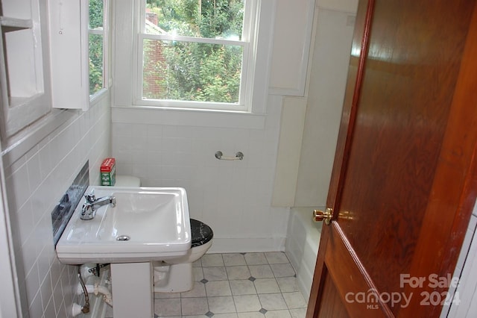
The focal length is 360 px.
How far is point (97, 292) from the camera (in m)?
1.584
